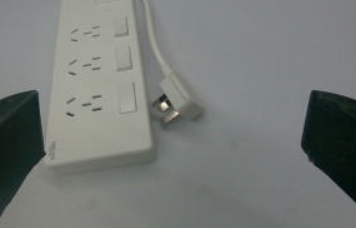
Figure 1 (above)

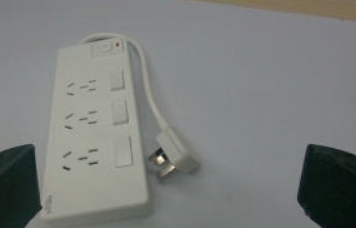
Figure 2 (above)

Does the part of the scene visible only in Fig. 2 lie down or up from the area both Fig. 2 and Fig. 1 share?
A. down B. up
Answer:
B. up
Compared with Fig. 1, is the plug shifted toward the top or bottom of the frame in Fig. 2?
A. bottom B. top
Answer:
A. bottom
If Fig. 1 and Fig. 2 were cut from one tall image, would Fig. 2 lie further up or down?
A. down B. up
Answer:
B. up
